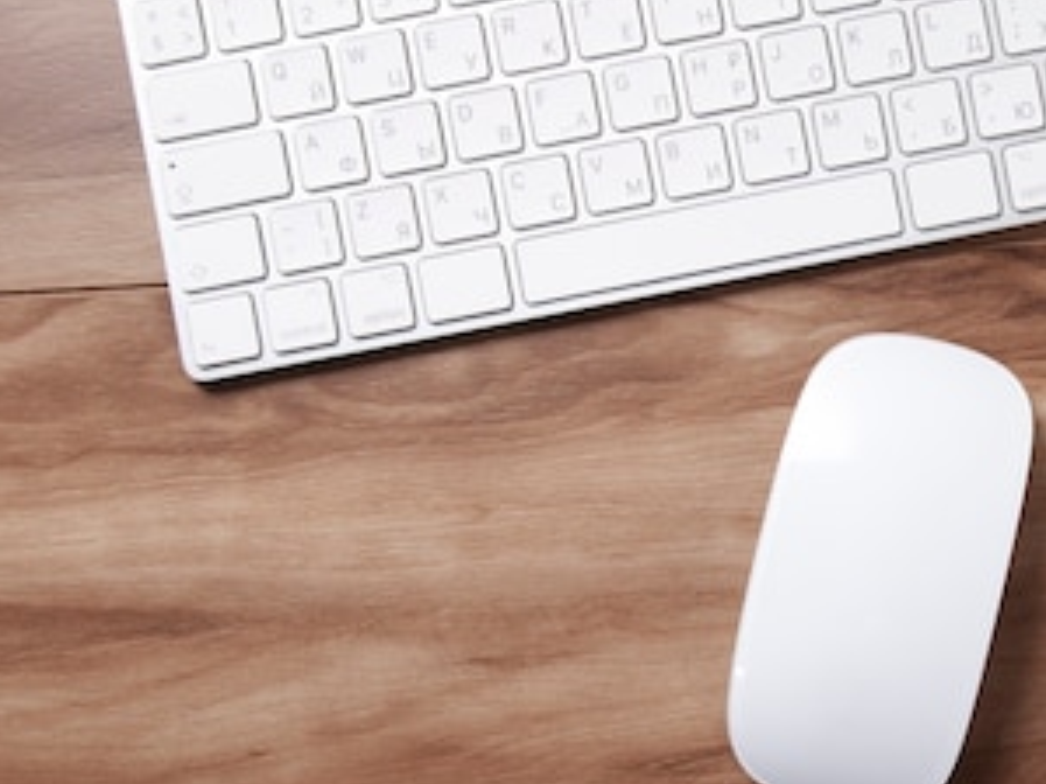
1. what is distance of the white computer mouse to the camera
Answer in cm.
66.2
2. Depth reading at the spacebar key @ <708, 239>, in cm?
68.1
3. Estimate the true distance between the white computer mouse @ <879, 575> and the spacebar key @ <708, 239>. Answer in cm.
9.3
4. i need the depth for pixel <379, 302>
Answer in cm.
68.2
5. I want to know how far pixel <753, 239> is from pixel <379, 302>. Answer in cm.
9.1
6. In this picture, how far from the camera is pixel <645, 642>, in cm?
69.2
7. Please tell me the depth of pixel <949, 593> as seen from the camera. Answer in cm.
66.1
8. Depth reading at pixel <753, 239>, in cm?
68.1
